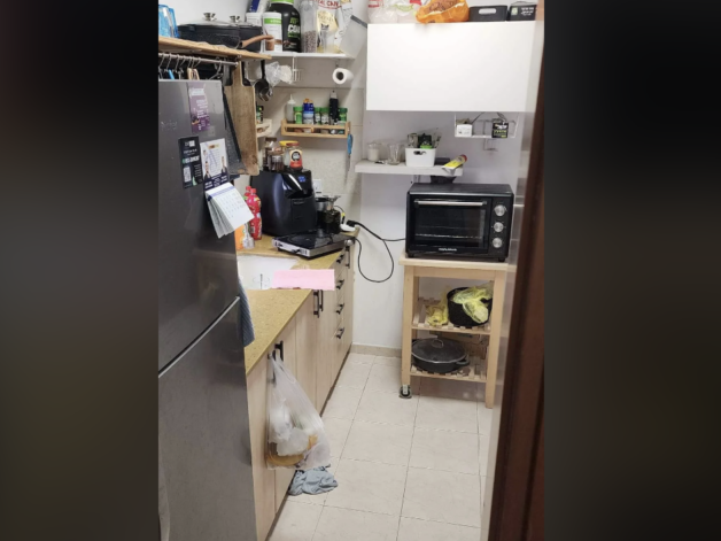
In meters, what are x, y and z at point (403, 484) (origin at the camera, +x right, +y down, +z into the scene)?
(0.18, 0.88, 2.53)

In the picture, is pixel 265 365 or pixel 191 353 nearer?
pixel 191 353

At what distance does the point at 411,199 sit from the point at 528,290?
98.1 inches

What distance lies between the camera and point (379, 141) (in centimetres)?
348

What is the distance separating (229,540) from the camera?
1.52 meters

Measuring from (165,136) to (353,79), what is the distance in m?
2.45

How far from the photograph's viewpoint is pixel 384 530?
225 centimetres

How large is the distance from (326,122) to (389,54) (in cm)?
54

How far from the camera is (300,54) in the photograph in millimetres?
3067

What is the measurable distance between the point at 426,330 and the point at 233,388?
1963 mm

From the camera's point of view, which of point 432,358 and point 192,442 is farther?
point 432,358

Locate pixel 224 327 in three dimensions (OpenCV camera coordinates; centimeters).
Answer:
(-33, 14, 149)

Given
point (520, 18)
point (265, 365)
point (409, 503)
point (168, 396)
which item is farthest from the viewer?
point (520, 18)

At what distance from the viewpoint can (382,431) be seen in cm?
294

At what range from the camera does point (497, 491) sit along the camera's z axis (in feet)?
2.19

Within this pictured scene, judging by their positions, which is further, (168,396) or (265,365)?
(265,365)

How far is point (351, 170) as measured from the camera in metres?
3.56

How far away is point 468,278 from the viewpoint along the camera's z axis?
312 centimetres

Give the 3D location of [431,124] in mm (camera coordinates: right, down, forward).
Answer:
(391, -808, 3412)

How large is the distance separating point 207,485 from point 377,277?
238cm

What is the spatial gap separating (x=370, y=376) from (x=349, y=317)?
1.25 feet

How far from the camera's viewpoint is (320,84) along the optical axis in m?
3.46

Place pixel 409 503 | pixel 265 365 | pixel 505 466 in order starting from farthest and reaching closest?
1. pixel 409 503
2. pixel 265 365
3. pixel 505 466
